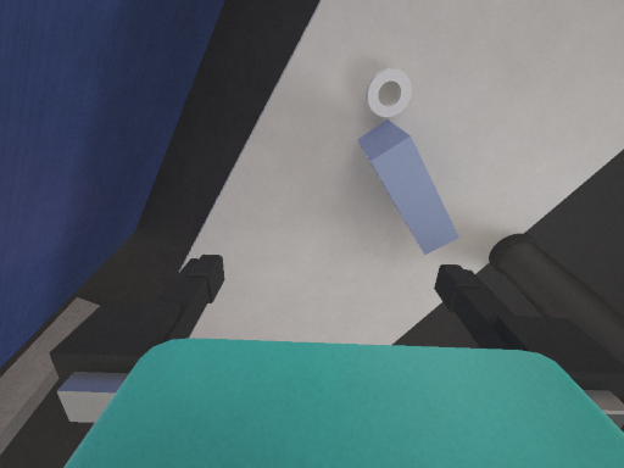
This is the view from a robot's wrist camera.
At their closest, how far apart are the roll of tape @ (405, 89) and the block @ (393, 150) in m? 0.007
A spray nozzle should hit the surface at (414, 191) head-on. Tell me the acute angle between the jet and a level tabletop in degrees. 90
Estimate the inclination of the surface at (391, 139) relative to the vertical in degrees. 1
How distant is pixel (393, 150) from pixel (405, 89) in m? 0.114
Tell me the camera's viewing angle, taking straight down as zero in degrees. 31
